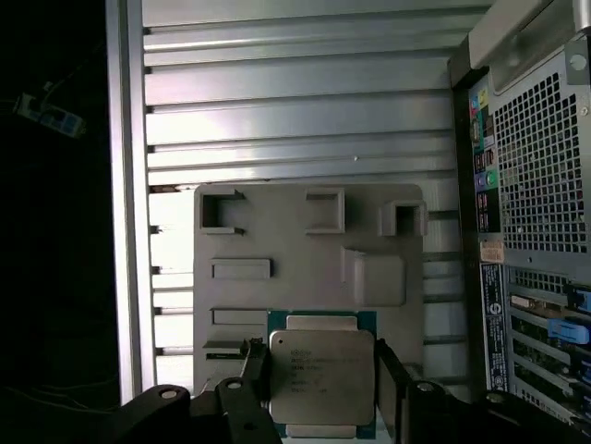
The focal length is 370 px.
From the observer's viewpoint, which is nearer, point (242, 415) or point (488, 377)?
point (242, 415)

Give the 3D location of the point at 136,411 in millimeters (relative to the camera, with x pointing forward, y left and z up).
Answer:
(93, 40, -47)

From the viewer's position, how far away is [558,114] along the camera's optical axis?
0.724 ft

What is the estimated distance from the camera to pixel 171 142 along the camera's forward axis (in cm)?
35.9

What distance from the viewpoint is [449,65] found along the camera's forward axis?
339 mm

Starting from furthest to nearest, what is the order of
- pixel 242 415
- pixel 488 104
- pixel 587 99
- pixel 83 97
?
pixel 83 97 > pixel 488 104 > pixel 587 99 > pixel 242 415

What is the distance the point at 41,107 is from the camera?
118.4 cm

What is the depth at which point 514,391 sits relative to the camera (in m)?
0.32

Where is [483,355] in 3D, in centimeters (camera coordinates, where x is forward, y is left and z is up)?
(32.7, -17.1, -11.4)

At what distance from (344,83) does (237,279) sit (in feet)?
0.70

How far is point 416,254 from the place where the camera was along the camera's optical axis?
1.130 feet

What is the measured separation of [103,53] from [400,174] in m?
1.22

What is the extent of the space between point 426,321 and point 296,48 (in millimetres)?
291

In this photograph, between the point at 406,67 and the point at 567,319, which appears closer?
the point at 567,319

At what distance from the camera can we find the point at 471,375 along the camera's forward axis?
332 millimetres

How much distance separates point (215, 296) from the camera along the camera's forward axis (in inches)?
13.44

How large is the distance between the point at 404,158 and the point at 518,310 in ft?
0.54

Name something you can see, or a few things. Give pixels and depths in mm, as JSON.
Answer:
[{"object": "flat square silver-faced cpu", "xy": [320, 375], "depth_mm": 147}, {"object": "grey plastic slotted fixture plate", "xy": [305, 251], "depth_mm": 345}]
